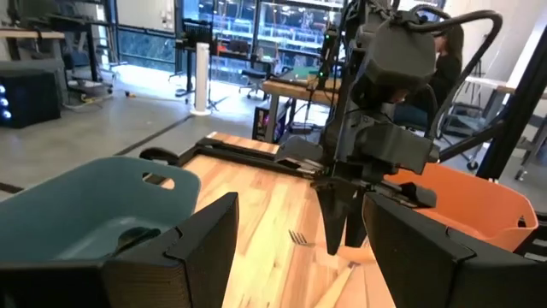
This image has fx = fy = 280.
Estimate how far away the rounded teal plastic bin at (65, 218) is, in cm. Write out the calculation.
Physical size ≈ 13.7 cm
Edges: (78, 168), (112, 252)
Apparent size = √((112 − 78)² + (252 − 168)²) = 91 px
Distance from the camera = focal length × physical size ÷ apparent size = 280 × 13.7 ÷ 91 = 42.2 cm
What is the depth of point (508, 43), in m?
3.462
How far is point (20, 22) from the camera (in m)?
2.788
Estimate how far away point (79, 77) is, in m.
3.742
